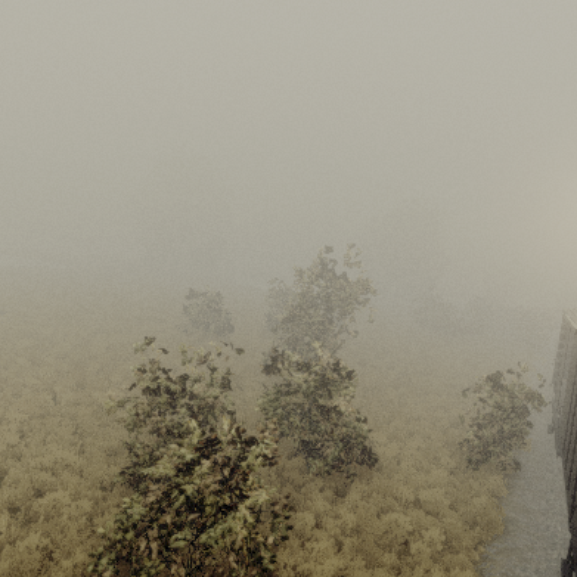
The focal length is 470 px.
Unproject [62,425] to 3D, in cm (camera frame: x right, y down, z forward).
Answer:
(-672, 405, 1449)

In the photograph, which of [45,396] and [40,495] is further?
[45,396]

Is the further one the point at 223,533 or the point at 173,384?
the point at 173,384

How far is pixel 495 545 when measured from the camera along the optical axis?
11389 millimetres

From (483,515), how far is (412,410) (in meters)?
8.88

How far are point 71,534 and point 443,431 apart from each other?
1460 centimetres

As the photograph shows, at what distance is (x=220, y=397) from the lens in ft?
38.6

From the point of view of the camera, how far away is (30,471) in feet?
39.3

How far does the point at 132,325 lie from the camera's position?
28.8m

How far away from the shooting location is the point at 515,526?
12165 millimetres

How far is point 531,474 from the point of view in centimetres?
1540

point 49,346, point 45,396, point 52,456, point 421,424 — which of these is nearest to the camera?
point 52,456

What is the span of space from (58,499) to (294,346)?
13.1 metres

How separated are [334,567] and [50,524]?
5.71 meters

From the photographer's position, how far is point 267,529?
1047 cm

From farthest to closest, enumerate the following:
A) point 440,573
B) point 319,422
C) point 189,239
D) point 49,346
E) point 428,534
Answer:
1. point 189,239
2. point 49,346
3. point 319,422
4. point 428,534
5. point 440,573

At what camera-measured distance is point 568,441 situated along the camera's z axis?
11.9m

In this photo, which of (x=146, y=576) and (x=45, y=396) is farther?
(x=45, y=396)

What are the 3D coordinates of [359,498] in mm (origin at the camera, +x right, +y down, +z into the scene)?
(1846, 5435, 12747)
